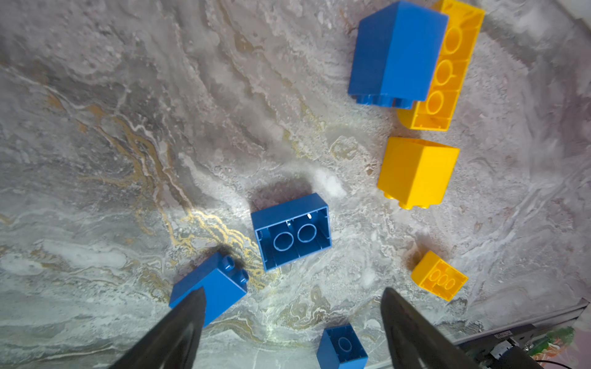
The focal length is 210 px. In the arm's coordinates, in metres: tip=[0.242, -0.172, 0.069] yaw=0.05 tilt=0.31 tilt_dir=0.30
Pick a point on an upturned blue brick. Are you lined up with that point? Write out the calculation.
Upturned blue brick: pixel (291, 231)
Spot straight below the gripper: (274, 241)
Gap right in the image: about 0.013 m
Gap up in the image: about 0.001 m
Image right, in the arm's axes = (cos(yaw), sin(yaw)) = (cos(0.05), sin(0.05)) = (0.999, 0.050)
Image up, in the arm's axes = (-sin(yaw), cos(yaw)) = (-0.050, 0.999)
Move = gap right * image right + gap up * image up = 0.013 * (0.999, 0.050) + 0.001 * (-0.050, 0.999) = (0.013, 0.002) m
New position = tip + move = (0.242, -0.172) + (0.013, 0.002) = (0.255, -0.170) m
Length of the move = sqrt(0.013^2 + 0.002^2) = 0.013 m
Lined up (within 0.02 m)? 0.013 < 0.02, so yes
